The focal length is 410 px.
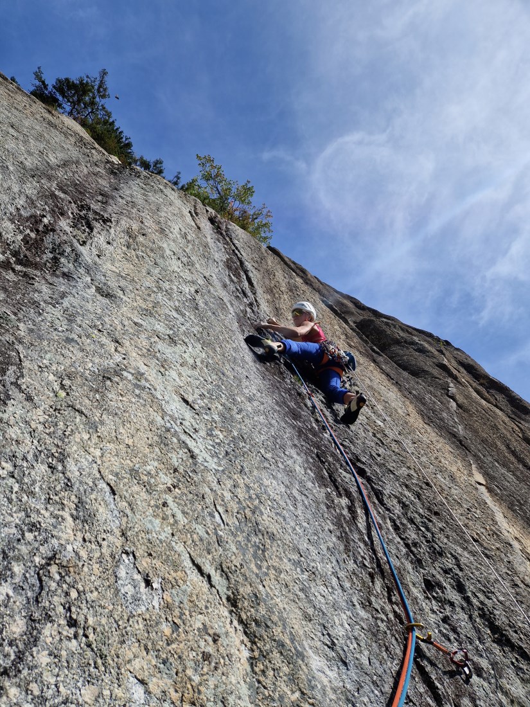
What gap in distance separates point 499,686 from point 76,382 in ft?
15.2

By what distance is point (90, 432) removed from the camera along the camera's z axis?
9.68ft

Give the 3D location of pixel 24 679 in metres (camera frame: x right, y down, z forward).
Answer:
(-1.04, 1.41, 1.79)

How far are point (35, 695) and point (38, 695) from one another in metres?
0.01

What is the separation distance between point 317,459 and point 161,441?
2.11 meters

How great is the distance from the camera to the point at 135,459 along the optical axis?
3.03m

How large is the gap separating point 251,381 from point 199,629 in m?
3.07

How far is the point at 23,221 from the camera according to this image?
4578 mm

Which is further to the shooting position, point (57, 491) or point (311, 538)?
point (311, 538)

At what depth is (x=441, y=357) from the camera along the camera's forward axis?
11711mm

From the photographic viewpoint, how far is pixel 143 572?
246 centimetres

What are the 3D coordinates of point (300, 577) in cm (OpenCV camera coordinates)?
(28, 177, 327)

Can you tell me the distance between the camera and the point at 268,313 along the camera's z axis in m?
7.94

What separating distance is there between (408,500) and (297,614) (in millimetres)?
2761

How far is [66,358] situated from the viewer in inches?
134

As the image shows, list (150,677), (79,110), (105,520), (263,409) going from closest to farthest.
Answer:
(150,677)
(105,520)
(263,409)
(79,110)

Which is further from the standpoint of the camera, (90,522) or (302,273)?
(302,273)

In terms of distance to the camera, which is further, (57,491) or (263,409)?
(263,409)

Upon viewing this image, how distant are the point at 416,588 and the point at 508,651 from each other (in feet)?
3.70

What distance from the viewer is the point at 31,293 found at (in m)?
3.89

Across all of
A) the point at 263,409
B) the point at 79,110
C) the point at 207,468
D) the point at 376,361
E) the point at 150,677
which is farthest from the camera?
the point at 79,110

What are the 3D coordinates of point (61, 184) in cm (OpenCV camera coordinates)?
(-275, -229, 558)

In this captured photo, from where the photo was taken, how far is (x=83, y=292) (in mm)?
4352
